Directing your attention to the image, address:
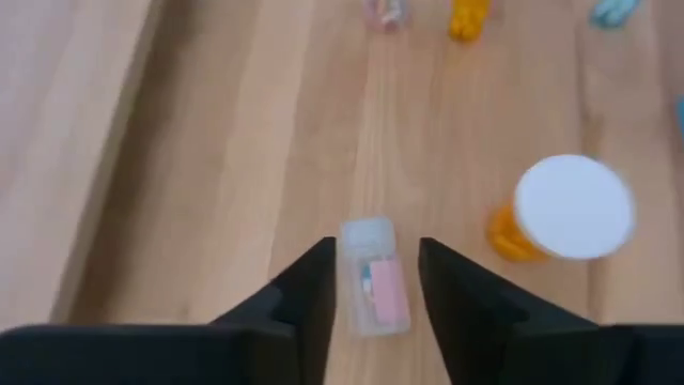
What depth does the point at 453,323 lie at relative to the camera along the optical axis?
0.079 metres

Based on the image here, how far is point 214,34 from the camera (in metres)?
0.272

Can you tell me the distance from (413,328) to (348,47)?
0.641 ft

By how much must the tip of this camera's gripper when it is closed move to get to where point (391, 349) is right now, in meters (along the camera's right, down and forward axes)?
(0.016, 0.067, 0.084)

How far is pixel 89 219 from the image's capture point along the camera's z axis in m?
0.201

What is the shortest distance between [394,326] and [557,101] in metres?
0.174

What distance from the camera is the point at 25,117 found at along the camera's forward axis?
21.7 cm

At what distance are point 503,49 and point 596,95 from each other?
0.065 metres

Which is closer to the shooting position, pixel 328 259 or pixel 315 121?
pixel 328 259

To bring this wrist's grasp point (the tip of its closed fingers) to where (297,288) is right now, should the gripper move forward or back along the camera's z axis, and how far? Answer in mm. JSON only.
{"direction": "back", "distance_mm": 39}

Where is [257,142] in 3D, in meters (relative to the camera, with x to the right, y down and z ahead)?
(-0.061, -0.037, 0.241)

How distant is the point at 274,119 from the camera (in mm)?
244

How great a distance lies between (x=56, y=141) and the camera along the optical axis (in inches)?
8.24

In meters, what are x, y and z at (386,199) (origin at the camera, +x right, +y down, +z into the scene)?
(0.026, 0.002, 0.218)

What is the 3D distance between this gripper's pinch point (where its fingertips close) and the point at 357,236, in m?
0.104

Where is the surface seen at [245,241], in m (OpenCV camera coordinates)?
(-0.064, 0.029, 0.223)

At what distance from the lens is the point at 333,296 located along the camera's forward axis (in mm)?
96

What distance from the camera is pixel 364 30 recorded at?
0.834ft

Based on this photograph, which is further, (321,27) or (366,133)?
(321,27)

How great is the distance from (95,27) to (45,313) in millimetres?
184

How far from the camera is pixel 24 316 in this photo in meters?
0.180

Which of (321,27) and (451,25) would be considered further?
(321,27)

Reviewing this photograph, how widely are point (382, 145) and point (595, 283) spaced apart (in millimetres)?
145

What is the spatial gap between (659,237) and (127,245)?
12.82 inches

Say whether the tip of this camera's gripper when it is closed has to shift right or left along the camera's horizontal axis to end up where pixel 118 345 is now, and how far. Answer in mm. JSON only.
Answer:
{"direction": "left", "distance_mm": 33}

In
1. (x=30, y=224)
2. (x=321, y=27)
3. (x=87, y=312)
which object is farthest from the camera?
(x=321, y=27)

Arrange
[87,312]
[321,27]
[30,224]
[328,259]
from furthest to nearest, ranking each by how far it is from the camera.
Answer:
[321,27] > [87,312] > [30,224] > [328,259]
